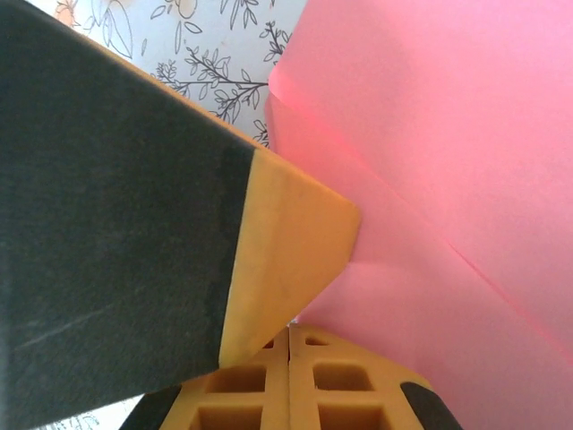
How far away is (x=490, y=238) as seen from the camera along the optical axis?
0.067 meters

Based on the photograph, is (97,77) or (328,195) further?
(328,195)

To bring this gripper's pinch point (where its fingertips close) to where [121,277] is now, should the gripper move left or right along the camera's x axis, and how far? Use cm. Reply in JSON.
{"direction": "left", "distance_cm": 2.3}

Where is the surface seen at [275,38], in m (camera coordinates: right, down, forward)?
(-0.003, -0.046, 0.092)

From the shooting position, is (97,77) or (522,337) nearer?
(97,77)

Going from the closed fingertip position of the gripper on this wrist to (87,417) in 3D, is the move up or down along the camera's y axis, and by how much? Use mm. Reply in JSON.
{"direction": "down", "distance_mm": 71}

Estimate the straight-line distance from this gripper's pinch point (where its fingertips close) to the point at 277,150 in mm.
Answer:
51

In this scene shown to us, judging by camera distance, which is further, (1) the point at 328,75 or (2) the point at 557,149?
(1) the point at 328,75

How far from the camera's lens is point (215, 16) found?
0.340 feet

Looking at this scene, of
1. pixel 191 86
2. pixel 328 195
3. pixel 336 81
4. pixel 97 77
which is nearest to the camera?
pixel 97 77

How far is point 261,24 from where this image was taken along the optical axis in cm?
9.4

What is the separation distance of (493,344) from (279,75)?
7.8 centimetres

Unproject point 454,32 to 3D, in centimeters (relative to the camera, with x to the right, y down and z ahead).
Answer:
(3.2, -3.5, 6.7)

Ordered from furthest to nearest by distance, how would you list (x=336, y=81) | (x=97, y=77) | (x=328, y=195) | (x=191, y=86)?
(x=191, y=86) → (x=336, y=81) → (x=328, y=195) → (x=97, y=77)

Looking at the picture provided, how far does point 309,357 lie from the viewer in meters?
0.073

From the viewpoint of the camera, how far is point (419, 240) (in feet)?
0.245

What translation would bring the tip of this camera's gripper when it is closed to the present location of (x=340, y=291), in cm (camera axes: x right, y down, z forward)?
(1.2, -1.5, -0.7)

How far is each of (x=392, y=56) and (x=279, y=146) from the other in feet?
0.114

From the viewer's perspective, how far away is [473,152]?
0.221 ft

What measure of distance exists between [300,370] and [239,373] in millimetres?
14

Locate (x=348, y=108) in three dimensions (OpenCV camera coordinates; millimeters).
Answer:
(14, -24, 81)

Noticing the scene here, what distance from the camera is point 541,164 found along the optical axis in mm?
61

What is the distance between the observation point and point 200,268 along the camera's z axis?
50 mm

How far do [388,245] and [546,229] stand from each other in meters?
0.029

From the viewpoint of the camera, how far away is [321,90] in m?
0.085

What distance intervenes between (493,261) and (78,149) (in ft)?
0.233

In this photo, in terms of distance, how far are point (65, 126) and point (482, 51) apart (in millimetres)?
69
